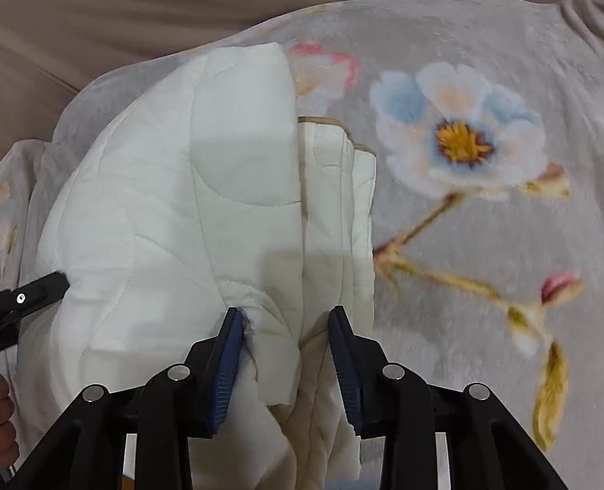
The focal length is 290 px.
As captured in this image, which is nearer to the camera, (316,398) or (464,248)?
(316,398)

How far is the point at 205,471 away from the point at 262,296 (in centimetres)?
7.2

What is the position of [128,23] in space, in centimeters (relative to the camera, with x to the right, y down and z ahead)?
(-26.4, -34.8, 29.8)

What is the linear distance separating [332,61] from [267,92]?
20.7 centimetres

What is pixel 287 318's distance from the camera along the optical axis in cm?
11.7

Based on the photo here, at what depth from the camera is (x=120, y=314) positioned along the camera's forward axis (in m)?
0.11

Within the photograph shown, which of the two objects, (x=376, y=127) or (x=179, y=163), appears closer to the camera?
(x=179, y=163)

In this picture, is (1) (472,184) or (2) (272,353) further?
(1) (472,184)

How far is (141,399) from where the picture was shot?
0.06m

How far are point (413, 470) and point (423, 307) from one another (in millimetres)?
138

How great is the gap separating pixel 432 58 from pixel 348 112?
0.398 ft

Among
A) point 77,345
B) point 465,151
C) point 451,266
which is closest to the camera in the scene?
point 77,345

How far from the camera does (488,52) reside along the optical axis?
0.744 feet

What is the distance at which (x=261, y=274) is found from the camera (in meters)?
0.12

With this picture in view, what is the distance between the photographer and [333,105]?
259 millimetres

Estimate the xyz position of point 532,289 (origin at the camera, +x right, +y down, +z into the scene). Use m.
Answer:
(0.155, 0.030, 0.150)

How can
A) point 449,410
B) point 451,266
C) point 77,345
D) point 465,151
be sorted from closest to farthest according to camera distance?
point 449,410
point 77,345
point 451,266
point 465,151

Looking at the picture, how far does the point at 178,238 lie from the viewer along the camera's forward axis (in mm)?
124

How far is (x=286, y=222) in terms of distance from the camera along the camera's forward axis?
12.2 cm

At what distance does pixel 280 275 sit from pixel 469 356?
0.13 metres

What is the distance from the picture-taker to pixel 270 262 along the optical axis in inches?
4.69

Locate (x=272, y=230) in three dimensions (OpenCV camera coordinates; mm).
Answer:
(-12, -6, 121)

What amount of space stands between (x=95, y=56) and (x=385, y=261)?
552 millimetres
